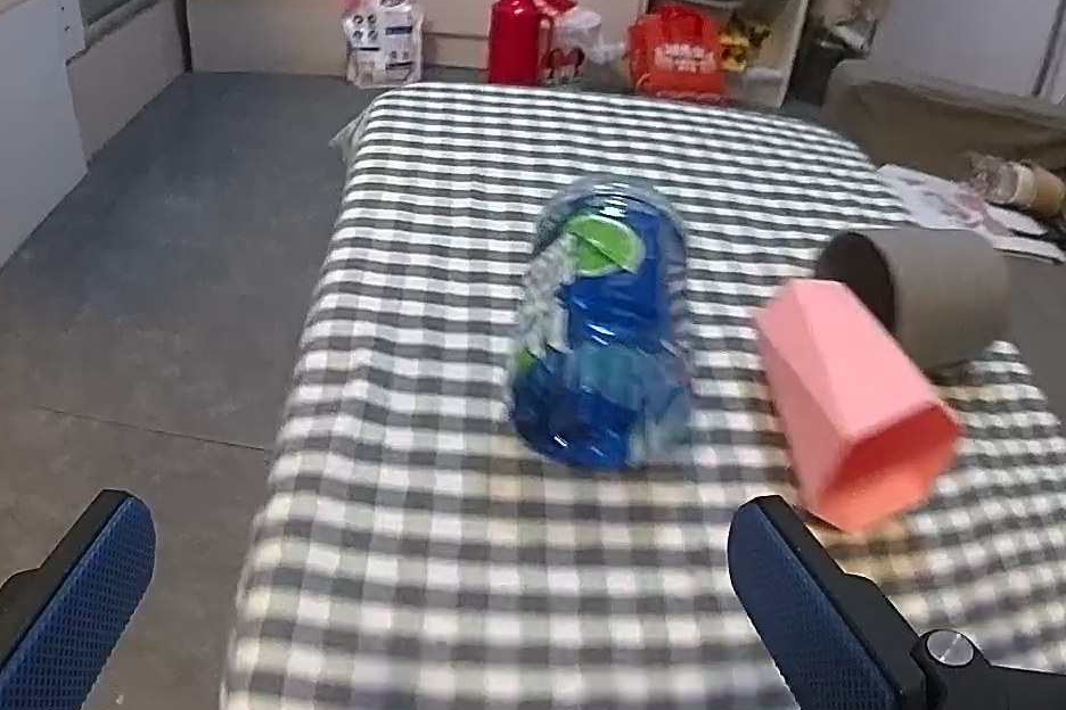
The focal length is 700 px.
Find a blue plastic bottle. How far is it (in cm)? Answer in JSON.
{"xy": [601, 335], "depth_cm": 22.2}
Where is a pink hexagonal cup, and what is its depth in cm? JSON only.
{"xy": [852, 414], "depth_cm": 20.7}
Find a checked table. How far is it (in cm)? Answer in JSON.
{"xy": [522, 659], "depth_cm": 19.5}
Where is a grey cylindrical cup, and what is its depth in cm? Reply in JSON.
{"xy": [915, 289], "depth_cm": 25.1}
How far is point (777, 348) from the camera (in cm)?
26.2
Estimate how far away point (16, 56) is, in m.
1.090
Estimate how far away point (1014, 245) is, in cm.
77.7
